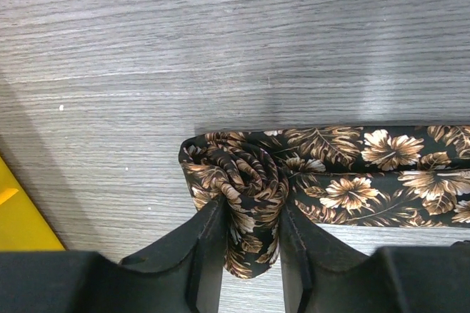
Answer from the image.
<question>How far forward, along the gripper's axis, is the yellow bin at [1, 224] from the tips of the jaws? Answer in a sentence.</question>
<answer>The approach depth from the fingertips to the yellow bin is about 0.7 cm.</answer>
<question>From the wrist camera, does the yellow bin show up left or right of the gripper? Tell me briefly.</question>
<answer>The yellow bin lies to the gripper's left.</answer>
